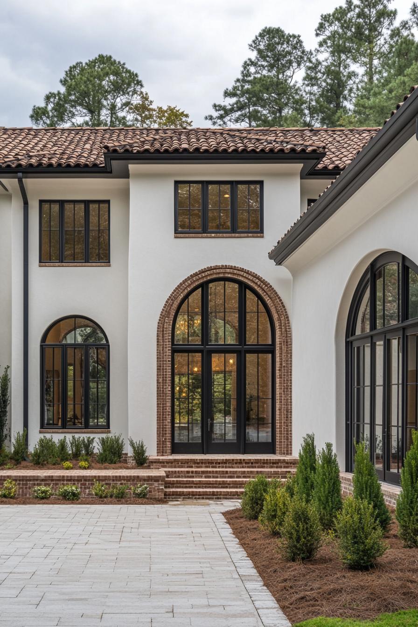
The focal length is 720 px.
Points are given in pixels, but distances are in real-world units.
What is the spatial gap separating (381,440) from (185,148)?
7.76 meters

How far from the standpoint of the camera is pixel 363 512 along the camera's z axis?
711cm

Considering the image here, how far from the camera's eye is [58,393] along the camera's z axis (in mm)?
16562

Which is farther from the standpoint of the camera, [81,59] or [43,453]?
[81,59]

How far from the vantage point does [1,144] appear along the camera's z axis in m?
18.2

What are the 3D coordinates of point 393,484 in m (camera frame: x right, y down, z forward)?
(2.55, 2.37, 9.95)

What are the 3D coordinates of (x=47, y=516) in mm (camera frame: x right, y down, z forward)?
(-2572, 3235, 11461)

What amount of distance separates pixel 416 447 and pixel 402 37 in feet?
100

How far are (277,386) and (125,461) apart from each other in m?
3.80

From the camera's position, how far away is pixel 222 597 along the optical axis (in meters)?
6.64

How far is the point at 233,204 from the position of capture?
1602 centimetres

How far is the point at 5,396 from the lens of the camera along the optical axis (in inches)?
641

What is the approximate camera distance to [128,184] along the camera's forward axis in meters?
16.7

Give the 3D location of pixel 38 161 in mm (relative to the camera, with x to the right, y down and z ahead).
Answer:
(-3792, -3396, 16016)

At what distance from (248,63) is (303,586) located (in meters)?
36.3

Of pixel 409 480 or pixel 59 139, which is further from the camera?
pixel 59 139

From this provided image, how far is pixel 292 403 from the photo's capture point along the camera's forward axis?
51.5ft

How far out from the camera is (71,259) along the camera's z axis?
16734 mm

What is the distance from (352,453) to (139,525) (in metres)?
3.83

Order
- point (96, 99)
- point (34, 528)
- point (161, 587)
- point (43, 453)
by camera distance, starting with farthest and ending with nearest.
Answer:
point (96, 99) > point (43, 453) > point (34, 528) > point (161, 587)

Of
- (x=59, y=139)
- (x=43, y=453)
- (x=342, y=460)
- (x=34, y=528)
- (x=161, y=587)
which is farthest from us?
(x=59, y=139)

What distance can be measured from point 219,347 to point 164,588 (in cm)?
927

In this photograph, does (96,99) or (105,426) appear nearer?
(105,426)
